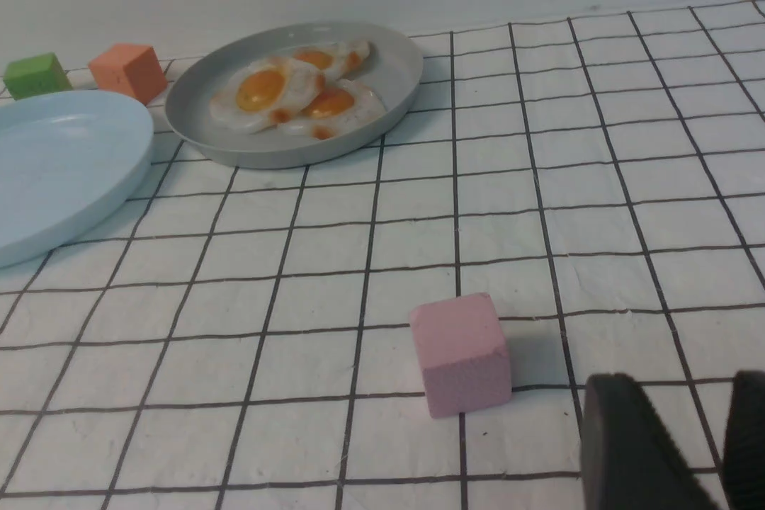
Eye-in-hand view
Width of the pink cube at [462, 354] please. Report lengths in mm. Digits only.
35
how far away is the pink cube at [462, 354] from the camera in this shot
Report lengths in mm. Digits only.
248
